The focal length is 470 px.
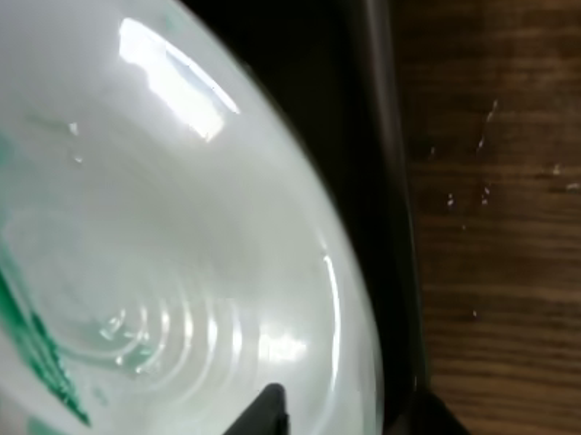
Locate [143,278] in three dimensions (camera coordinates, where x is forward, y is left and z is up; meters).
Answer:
(0.123, 0.036, -0.015)

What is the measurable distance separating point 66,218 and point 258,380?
0.06m

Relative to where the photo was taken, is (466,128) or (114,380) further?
(114,380)

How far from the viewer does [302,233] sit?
10.2 cm

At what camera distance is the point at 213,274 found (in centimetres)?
11.4

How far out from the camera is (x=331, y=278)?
0.10 meters

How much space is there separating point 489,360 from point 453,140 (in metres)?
0.06

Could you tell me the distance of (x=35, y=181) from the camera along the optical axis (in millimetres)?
122

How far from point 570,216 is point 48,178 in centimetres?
11.7

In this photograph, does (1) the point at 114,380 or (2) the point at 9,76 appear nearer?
(2) the point at 9,76

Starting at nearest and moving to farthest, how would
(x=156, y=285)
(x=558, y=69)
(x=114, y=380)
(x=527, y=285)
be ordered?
(x=558, y=69)
(x=527, y=285)
(x=156, y=285)
(x=114, y=380)

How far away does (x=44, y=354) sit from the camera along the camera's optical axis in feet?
0.50

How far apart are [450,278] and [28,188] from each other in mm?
104

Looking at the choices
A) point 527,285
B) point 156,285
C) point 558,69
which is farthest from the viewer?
point 156,285

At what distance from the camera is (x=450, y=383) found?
122 mm

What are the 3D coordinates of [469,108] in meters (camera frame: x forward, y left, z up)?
(0.087, -0.034, 0.021)

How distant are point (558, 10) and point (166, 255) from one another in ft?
0.31

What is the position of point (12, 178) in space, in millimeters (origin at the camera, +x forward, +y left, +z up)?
(124, 67, 9)

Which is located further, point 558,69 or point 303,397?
point 303,397

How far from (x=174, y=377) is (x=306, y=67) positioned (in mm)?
91

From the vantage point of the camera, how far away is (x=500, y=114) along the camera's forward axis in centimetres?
8.5

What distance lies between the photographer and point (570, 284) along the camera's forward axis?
9.5cm

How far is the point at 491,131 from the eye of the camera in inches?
3.44
